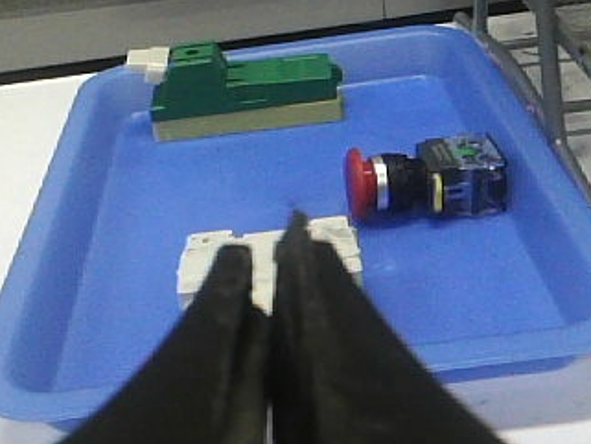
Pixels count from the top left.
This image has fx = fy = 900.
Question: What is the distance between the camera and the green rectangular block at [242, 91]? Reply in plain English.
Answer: It's 552 mm away.

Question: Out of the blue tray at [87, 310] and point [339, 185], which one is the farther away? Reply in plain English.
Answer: Point [339, 185] sits farther back.

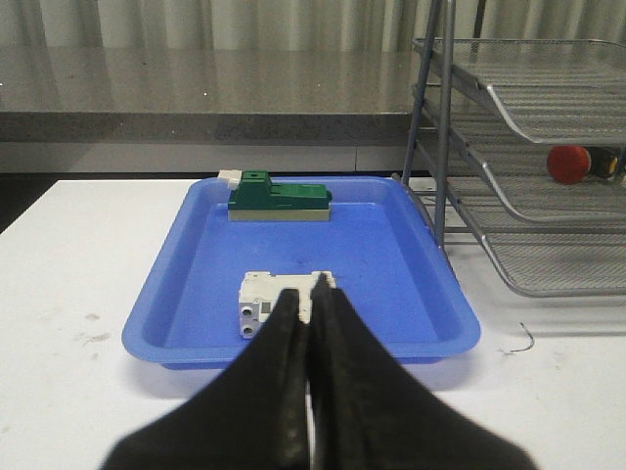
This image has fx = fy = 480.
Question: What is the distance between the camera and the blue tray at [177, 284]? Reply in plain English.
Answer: It's 433 mm away.

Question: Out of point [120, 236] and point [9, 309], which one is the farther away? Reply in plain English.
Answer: Point [120, 236] sits farther back.

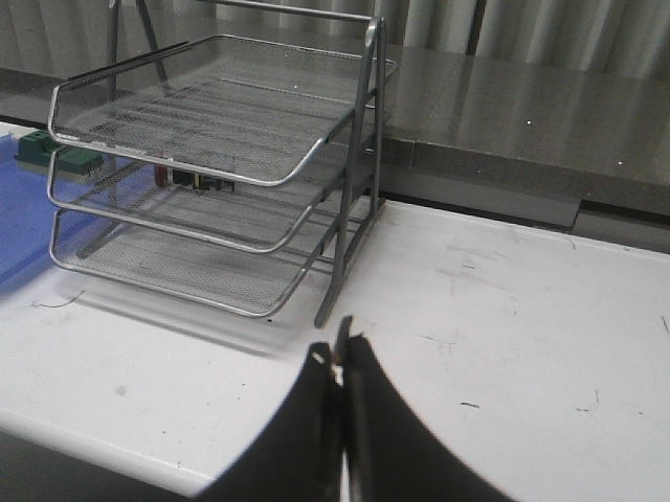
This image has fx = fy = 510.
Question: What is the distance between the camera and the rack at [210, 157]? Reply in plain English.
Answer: It's 457 mm away.

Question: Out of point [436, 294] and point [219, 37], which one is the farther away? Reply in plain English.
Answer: Point [219, 37] sits farther back.

